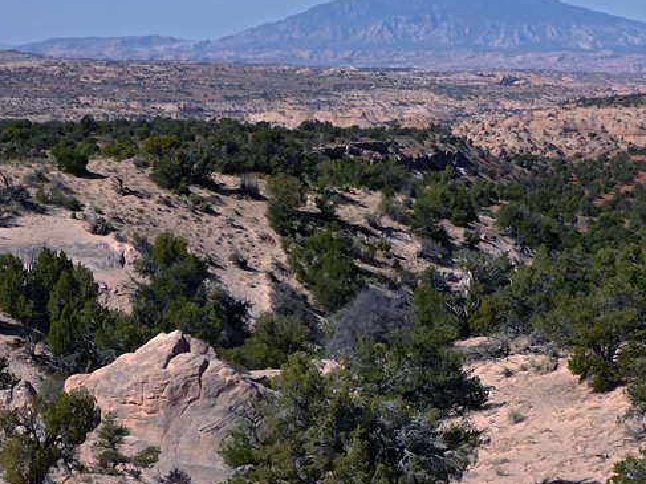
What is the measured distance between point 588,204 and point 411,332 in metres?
39.5

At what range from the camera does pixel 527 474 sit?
2105 centimetres

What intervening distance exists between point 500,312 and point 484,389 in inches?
323

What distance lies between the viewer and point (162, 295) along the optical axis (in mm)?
35108

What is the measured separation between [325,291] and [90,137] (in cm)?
2426

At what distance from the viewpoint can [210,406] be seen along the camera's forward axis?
2083cm

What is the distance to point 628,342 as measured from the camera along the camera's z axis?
26135 mm

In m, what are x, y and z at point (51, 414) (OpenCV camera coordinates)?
(-5.13, 3.31, 19.36)

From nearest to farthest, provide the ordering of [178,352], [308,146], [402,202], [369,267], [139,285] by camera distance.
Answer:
[178,352]
[139,285]
[369,267]
[402,202]
[308,146]

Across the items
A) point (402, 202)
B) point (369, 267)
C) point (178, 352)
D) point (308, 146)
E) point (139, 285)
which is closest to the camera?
point (178, 352)

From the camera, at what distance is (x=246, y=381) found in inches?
836

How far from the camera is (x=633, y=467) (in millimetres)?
16971

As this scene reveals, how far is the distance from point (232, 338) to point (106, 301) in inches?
179

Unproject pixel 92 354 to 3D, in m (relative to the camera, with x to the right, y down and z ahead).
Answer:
(-6.72, 3.35, 29.85)

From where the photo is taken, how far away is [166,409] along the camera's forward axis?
21.0 metres

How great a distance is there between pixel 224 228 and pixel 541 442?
81.4ft

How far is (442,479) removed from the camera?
57.8 feet

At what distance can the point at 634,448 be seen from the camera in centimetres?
2074

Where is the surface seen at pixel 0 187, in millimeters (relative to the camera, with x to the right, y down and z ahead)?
(-13149, -2202, 42537)

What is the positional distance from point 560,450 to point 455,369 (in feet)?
14.5

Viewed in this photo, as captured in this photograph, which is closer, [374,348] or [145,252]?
[374,348]

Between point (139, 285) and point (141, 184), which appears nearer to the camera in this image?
point (139, 285)
